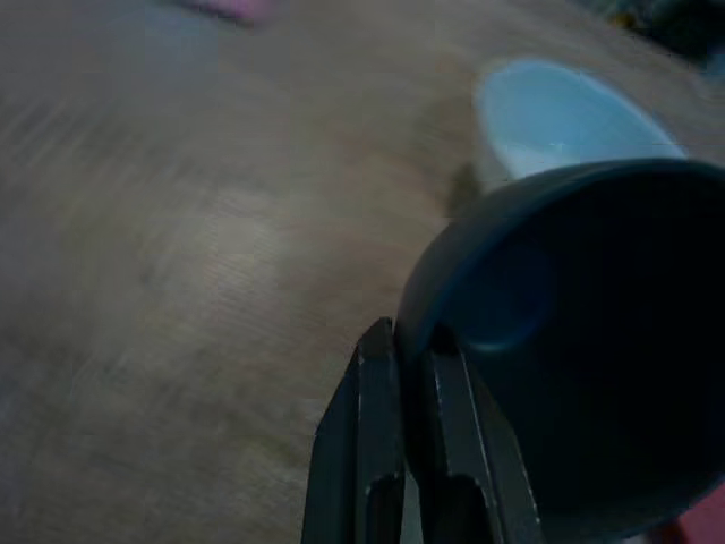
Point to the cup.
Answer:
[565, 341]

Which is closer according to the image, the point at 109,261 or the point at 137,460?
the point at 137,460

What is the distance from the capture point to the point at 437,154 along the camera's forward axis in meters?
0.287

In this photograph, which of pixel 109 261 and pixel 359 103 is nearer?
pixel 109 261

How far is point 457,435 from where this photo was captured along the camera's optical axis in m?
0.061

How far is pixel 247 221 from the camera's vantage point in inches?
8.48

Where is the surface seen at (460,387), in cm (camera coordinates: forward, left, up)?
(6.8, -1.4, -1.6)

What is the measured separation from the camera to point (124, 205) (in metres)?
0.200

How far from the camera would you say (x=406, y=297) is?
0.087 meters

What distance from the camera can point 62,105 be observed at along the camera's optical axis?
220mm

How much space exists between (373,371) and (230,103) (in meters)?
0.227

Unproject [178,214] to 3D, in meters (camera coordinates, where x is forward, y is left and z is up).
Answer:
(0.206, 0.082, 0.027)

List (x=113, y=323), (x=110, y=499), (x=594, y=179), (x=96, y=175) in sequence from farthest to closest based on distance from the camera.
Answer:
(x=96, y=175) > (x=113, y=323) > (x=110, y=499) > (x=594, y=179)

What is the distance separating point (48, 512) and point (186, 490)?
37mm

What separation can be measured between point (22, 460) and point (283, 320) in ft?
0.310

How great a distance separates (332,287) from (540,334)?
3.97 inches

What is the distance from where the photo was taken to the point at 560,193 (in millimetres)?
71

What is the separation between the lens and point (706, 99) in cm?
48.8
